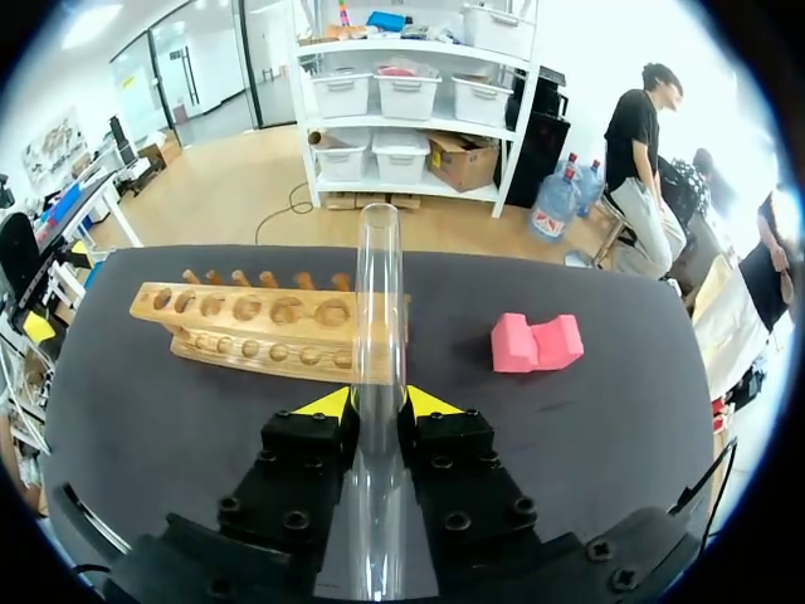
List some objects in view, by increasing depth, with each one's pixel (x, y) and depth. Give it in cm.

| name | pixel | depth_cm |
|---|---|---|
| pink block | [513, 345] | 19.8 |
| pink block | [557, 341] | 20.4 |
| white plastic storage bin | [400, 96] | 96.6 |
| white plastic storage bin | [338, 93] | 98.0 |
| white plastic storage bin | [477, 102] | 98.8 |
| white storage shelf | [443, 117] | 110.8 |
| large blue water bottle | [556, 204] | 122.2 |
| cardboard box | [466, 162] | 124.3 |
| white plastic storage bin | [401, 155] | 126.9 |
| white plastic storage bin | [345, 161] | 133.4 |
| large blue water bottle | [591, 181] | 133.9 |
| white storage shelf | [370, 181] | 144.3 |
| cardboard box | [400, 200] | 153.9 |
| cardboard box | [362, 199] | 156.7 |
| cardboard box | [333, 200] | 157.6 |

